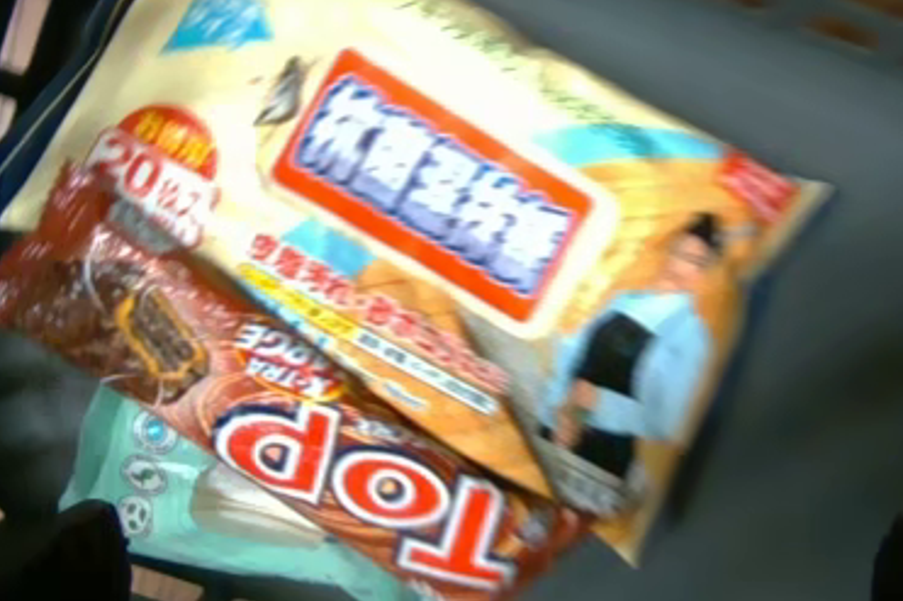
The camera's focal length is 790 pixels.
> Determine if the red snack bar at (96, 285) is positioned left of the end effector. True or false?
True.
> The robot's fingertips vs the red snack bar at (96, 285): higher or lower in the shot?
Lower.
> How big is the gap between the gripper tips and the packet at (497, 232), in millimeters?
Around 137 mm.
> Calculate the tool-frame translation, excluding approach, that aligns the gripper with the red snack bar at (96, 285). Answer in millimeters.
104 mm left and 23 mm down.
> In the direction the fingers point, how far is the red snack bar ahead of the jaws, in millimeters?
Around 114 mm.
